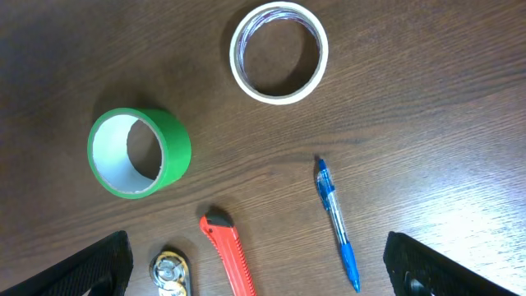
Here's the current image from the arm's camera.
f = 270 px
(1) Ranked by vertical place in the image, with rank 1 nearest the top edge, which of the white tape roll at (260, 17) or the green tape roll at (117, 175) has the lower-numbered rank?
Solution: the white tape roll
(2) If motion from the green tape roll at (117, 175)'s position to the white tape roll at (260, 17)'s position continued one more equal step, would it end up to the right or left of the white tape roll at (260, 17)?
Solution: right
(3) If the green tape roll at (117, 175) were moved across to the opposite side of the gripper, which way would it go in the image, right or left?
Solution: right
